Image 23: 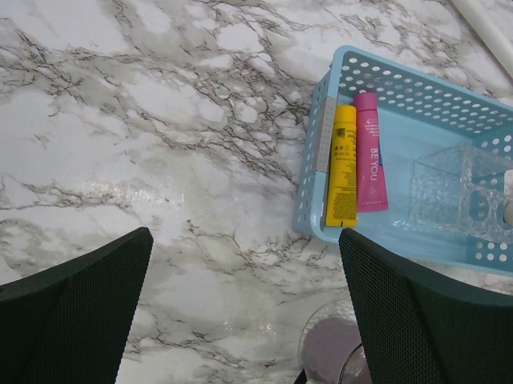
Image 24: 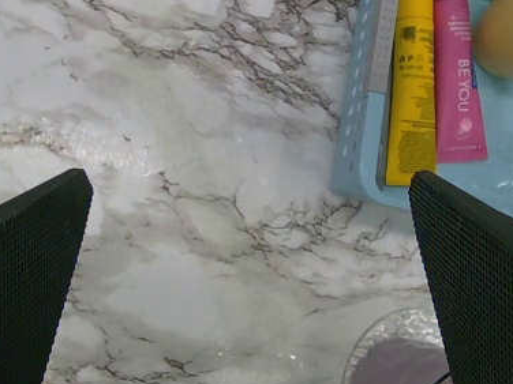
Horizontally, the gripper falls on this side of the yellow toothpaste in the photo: left
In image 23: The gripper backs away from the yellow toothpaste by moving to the left.
